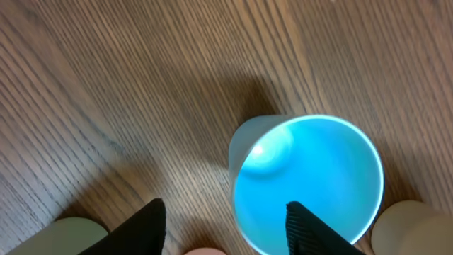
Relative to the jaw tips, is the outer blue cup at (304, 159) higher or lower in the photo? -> higher
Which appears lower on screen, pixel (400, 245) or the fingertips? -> pixel (400, 245)
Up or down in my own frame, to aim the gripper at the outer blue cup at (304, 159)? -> down
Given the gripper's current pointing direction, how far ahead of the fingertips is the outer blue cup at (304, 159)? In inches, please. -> ~3.0 inches
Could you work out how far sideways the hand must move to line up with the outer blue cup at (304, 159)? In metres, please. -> 0.060 metres to the right
